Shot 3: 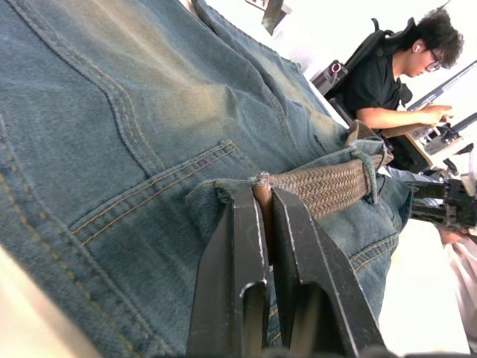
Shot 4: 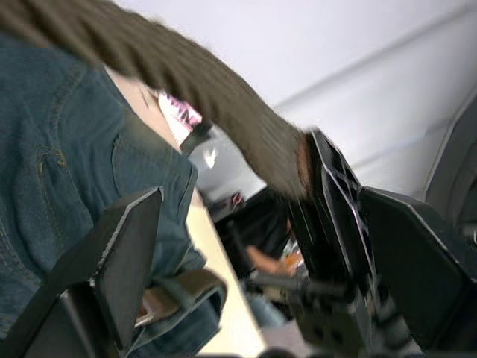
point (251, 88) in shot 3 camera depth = 29.5 centimetres
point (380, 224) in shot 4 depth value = 9.1 centimetres
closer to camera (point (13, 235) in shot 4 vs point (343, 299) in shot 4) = point (343, 299) in shot 4
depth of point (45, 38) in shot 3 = 15.3 centimetres
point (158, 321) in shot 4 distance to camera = 23.9 centimetres
